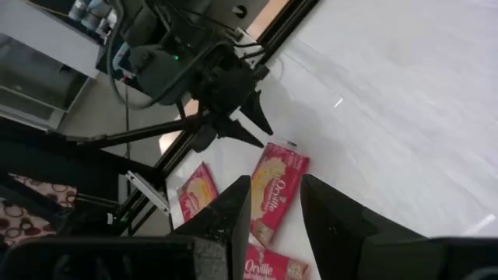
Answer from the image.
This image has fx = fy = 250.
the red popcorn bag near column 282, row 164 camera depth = 0.431 meters
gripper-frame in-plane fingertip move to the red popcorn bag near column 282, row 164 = right 0.045 meters, down 0.133 meters
